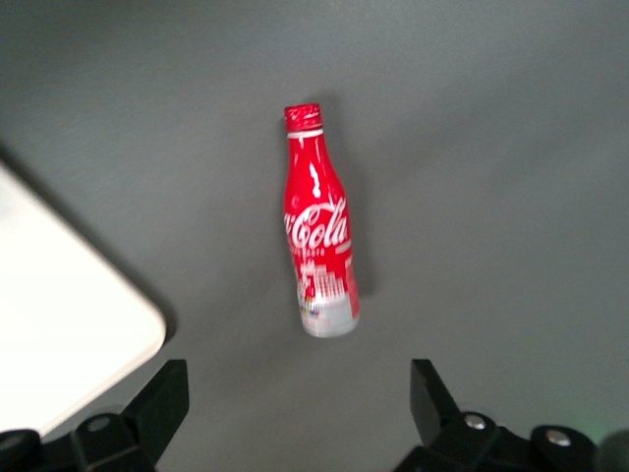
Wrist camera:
[request] Let me check the distance from the point at [401, 259] to the point at [331, 453]. Report lengths in meters.
[reply] About 0.242 m, straight-line.
[request] Please tell me the depth of the point at [581, 78] as seen from the camera. Report lengths in meters.
[reply] Roughly 0.309 m.
[request] need distance the point at [96, 111] to the point at [149, 210]
Report lengths in meters.
[reply] Just about 0.085 m.
[request] Given the point at [331, 453] and the point at [149, 210], return the one closer to the camera.
[reply] The point at [149, 210] is in front.
[request] Checking: how far is the point at [171, 174] from the point at [581, 78]? Report lengths in meters.
[reply] Just about 0.346 m.
[request] Depth to the point at [96, 111], please. Report lengths in meters.
[reply] The point at [96, 111] sits about 0.289 m away.
[request] Checking: how far is the point at [171, 174] from my camera right now? Report lengths in meters.
[reply] 0.309 m.
[request] I want to know how far the point at [17, 155] is from the camera. Report lengths in meters.
[reply] 0.295 m or so.
